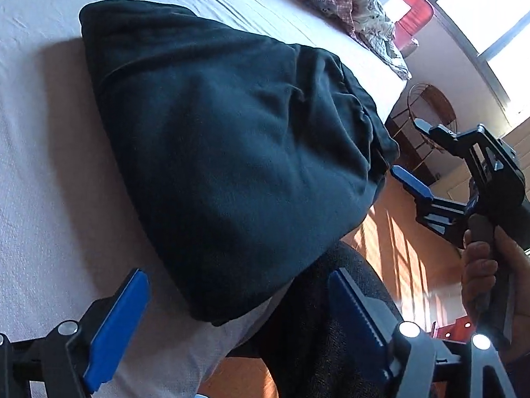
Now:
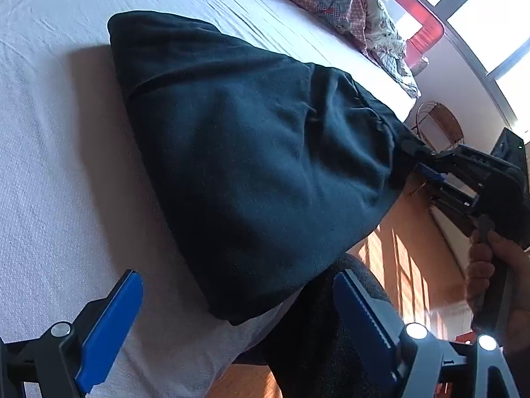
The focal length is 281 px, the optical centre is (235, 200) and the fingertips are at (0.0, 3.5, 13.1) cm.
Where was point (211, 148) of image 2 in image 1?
[184, 138]
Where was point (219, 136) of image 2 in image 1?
[192, 125]
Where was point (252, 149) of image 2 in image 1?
[229, 137]
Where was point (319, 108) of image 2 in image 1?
[305, 88]
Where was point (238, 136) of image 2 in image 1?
[214, 124]
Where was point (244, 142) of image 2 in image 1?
[220, 130]
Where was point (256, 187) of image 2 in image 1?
[235, 178]
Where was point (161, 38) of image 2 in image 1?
[132, 26]
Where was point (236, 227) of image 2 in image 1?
[212, 219]
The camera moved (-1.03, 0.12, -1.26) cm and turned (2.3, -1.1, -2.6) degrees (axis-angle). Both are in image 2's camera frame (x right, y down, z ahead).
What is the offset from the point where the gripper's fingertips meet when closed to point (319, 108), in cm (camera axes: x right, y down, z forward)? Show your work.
Same point in image 1: (305, 88)
Lens distortion: too large to triangulate
Depth by eye: about 22.8 cm
Right of the camera: about 7.3 cm
Down from the camera: about -8.1 cm
Offset = (right, down, depth) - fingertips = (7.3, -8.1, 22.8) - (0.0, 3.5, 13.1) = (7.3, -11.6, 9.7) cm
Between the fingers? no
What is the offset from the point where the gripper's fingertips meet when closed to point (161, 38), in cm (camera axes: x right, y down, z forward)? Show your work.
Same point in image 1: (132, 26)
Lens distortion: too large to triangulate
Depth by eye: about 18.9 cm
Right of the camera: about -5.8 cm
Down from the camera: about -12.8 cm
Offset = (right, down, depth) - fingertips = (-5.8, -12.8, 18.9) - (0.0, 3.5, 13.1) = (-5.8, -16.3, 5.8) cm
Between the fingers? no
